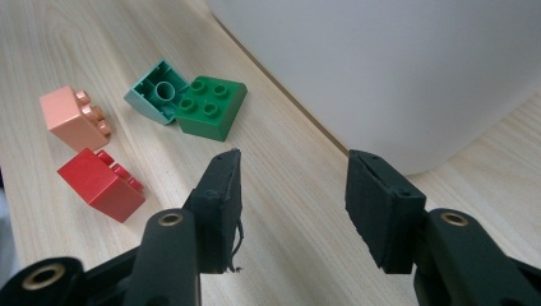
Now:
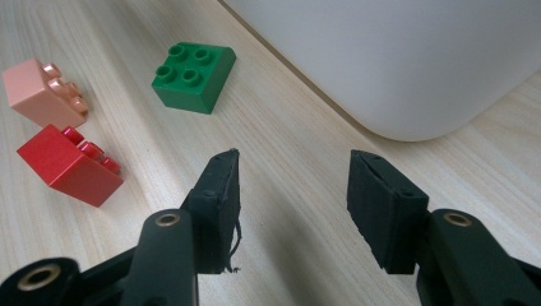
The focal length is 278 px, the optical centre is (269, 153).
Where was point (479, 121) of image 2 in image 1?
[454, 159]
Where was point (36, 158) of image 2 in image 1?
[74, 178]
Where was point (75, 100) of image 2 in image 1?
[102, 123]
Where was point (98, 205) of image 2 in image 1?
[123, 221]
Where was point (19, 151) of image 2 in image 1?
[59, 171]
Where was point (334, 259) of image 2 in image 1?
[333, 274]
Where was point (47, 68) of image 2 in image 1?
[80, 95]
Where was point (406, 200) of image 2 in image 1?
on the gripper
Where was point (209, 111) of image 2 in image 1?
[223, 139]
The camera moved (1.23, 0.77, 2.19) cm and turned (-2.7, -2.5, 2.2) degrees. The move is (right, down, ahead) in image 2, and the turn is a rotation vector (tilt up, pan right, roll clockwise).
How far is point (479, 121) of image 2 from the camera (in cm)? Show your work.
Same point in image 1: (454, 159)
Lens distortion: small
With the camera's turn undone = (454, 159) rotated by (2.7, 2.5, -2.2) degrees = (472, 138)
Disparity in y = 138 - 121 = 17 px
Pixels from centre = 138 - 153 = -15 px
Depth = (focal length * move down - pixels from centre * move ahead) / disparity = (278 * 0.77 - (-15) * 2.19) / 17 = (214.06 - (-32.85)) / 17 = 246.91 / 17 = 14.5 cm
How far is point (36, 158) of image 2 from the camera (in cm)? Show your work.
Same point in image 1: (74, 178)
Lens distortion: small
With the camera's turn undone = (74, 178) rotated by (2.7, 2.5, -2.2) degrees = (93, 171)
Disparity in x = 93 - 36 = 57 px
Pixels from centre = 93 - 269 = -176 px
Depth = (focal length * move right - pixels from centre * move ahead) / disparity = (278 * 1.23 - (-176) * 2.19) / 57 = (341.94 - (-385.44)) / 57 = 727.38 / 57 = 12.8 cm
